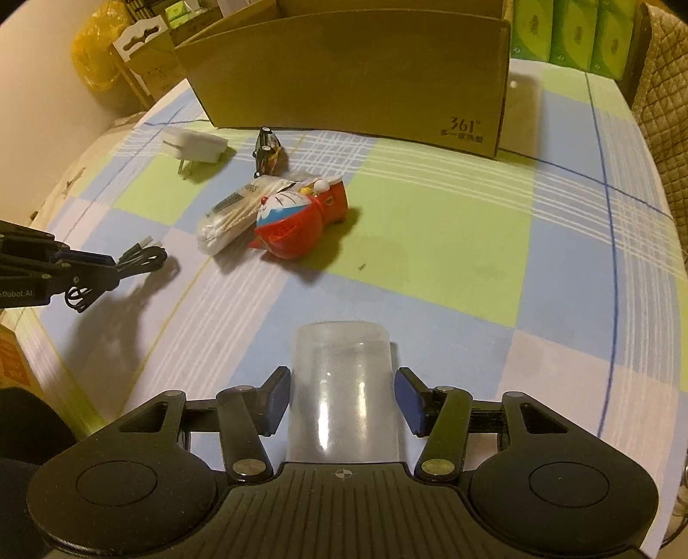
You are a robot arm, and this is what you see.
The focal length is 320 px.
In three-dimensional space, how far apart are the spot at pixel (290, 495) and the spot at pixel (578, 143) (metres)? About 0.367 metres apart.
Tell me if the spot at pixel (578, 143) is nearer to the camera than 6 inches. Nope.
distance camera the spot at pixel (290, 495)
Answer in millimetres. Roughly 50 millimetres.
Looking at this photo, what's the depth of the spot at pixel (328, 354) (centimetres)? Around 14.0 centimetres.
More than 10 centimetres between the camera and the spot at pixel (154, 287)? Yep.
